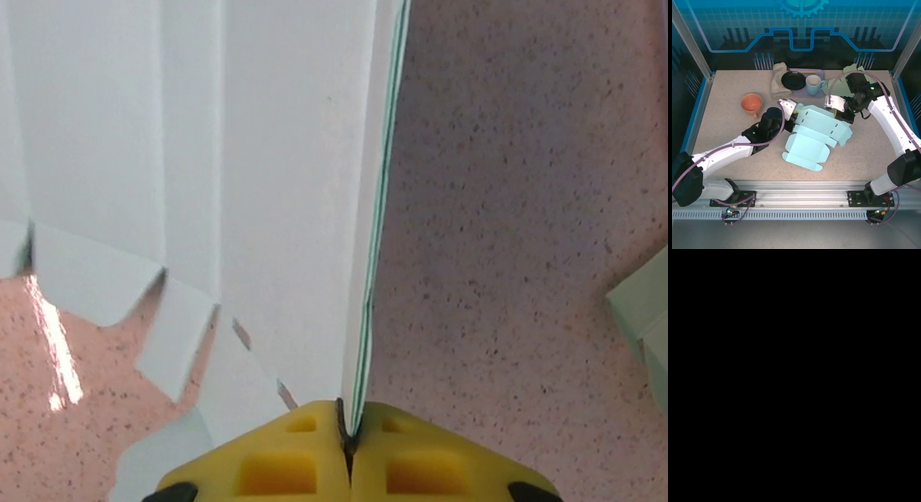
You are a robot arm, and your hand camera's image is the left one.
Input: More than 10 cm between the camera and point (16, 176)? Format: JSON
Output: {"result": true}
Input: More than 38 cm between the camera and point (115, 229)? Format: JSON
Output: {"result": false}
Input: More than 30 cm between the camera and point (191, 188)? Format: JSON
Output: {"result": false}
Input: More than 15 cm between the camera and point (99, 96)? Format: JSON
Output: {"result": true}
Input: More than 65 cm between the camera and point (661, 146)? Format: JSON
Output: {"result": false}
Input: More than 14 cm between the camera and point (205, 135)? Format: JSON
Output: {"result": true}
